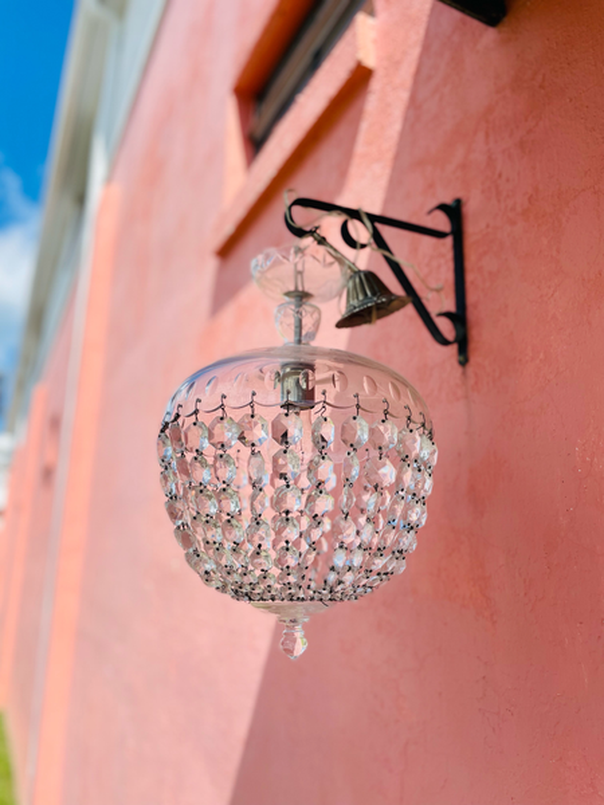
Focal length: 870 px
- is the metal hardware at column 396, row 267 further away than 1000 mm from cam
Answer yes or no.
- no
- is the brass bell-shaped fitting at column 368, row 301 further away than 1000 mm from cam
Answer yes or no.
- no
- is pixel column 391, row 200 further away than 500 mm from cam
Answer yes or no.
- yes
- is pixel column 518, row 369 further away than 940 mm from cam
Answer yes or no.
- no
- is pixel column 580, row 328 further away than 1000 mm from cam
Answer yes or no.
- no
